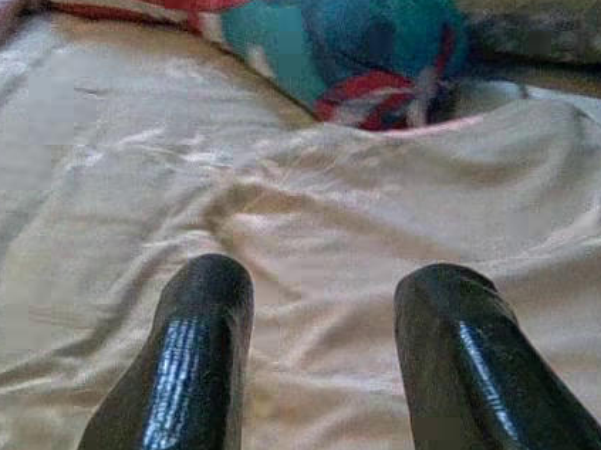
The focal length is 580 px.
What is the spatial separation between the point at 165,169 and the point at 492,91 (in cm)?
42.5

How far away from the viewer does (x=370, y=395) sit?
1.041 ft

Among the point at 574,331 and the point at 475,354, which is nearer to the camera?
the point at 475,354

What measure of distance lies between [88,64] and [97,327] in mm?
531

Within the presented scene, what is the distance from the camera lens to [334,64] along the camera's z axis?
66.0cm

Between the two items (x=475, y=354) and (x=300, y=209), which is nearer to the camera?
(x=475, y=354)

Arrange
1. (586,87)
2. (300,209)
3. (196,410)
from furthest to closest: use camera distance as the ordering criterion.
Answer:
(586,87), (300,209), (196,410)

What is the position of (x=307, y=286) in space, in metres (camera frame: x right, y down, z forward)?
(0.005, 0.043, 0.402)

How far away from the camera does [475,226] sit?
0.44 metres

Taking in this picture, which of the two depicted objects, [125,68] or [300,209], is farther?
[125,68]

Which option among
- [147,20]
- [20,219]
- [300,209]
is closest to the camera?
[300,209]

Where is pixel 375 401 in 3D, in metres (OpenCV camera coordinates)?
(0.042, 0.098, 0.314)

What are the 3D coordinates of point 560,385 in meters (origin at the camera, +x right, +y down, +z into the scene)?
(0.031, 0.019, 0.068)

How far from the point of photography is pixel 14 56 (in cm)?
89.4

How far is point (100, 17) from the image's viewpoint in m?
1.01

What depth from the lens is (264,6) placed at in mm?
733

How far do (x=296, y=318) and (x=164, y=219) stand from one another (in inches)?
10.79

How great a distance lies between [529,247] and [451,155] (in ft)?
0.41

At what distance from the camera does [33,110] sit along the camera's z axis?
2.542 ft

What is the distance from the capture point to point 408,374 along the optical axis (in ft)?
0.34

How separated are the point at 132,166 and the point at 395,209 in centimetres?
35.3

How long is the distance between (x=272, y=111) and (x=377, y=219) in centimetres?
36.4

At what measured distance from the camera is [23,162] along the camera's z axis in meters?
0.68
